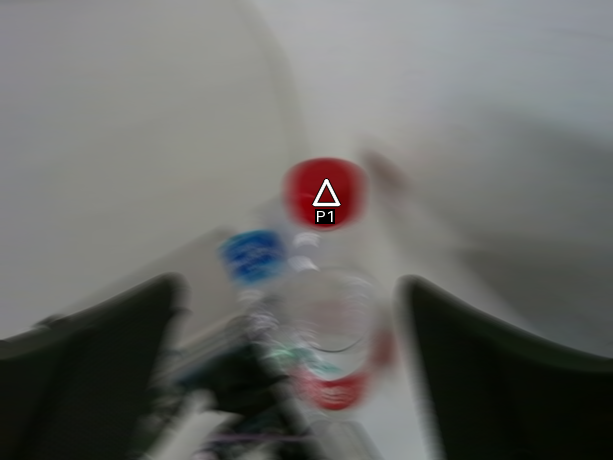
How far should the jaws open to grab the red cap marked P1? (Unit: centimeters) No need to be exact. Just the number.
3
